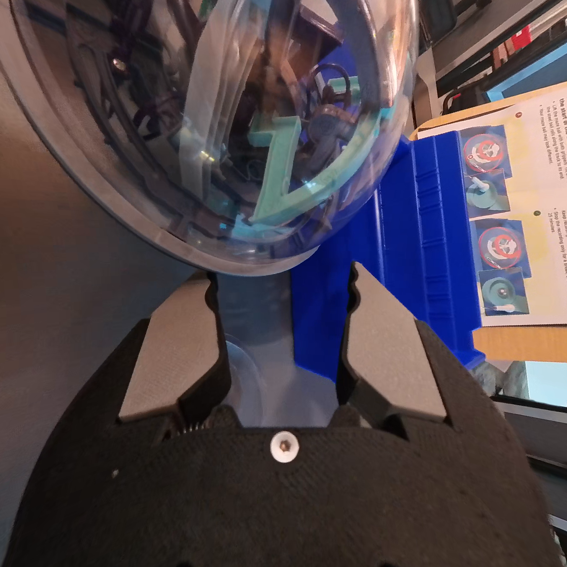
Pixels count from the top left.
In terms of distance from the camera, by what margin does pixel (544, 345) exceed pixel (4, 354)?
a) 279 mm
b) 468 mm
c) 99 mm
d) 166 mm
d

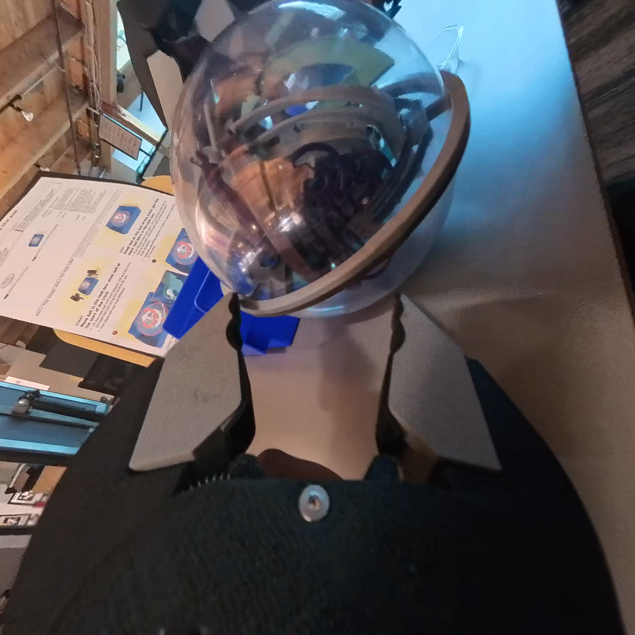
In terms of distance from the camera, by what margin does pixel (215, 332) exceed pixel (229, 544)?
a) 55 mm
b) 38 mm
a

